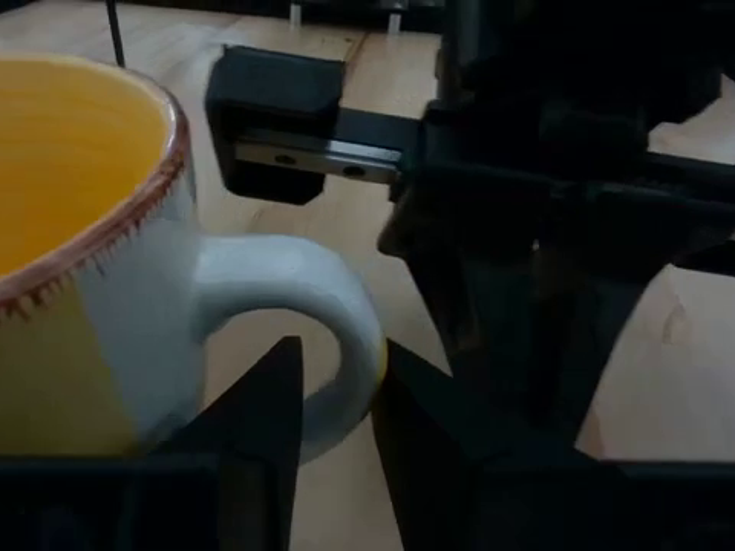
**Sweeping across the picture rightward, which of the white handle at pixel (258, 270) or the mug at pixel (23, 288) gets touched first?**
The mug.

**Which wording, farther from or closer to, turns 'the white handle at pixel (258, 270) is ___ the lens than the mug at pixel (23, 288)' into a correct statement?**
Farther from.

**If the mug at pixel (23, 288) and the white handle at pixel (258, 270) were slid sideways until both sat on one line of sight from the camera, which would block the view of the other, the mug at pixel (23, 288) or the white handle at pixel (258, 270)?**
The mug.

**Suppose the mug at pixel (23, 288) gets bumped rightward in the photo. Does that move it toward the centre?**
Yes.

